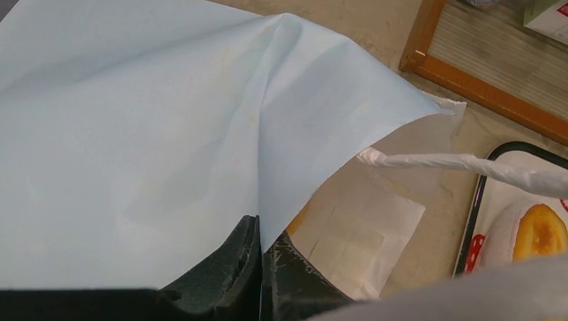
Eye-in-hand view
1. Does the surface at [93, 192] lie farther from the camera than the surface at [431, 205]?
[a] Yes
[b] No
[b] No
2. Does the surface at [393, 6] lie farther from the camera than the surface at [89, 167]?
[a] No
[b] Yes
[b] Yes
3. Does the surface at [23, 55] lie farther from the camera than the surface at [476, 126]?
[a] Yes
[b] No
[b] No
